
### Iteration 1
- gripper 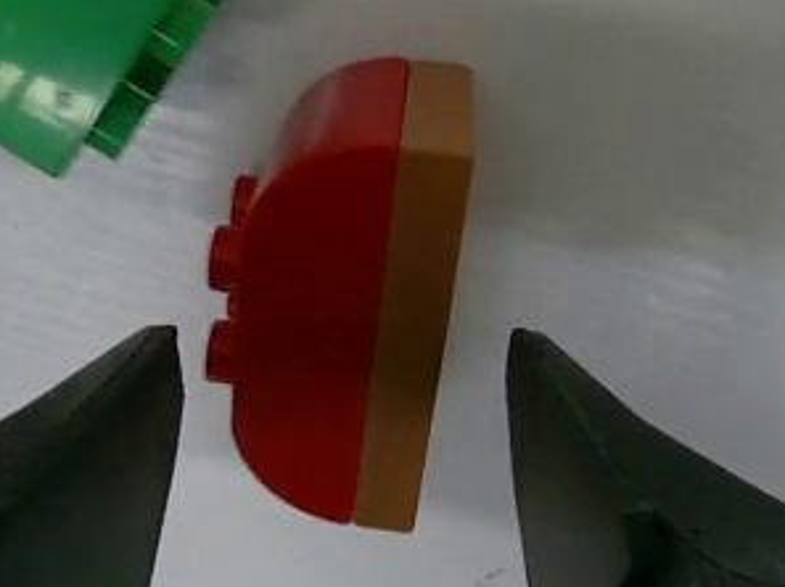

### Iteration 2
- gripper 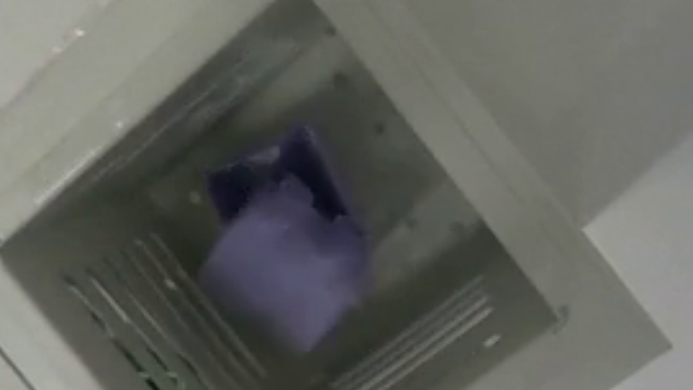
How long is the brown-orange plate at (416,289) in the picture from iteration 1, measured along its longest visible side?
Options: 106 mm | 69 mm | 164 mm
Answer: 69 mm
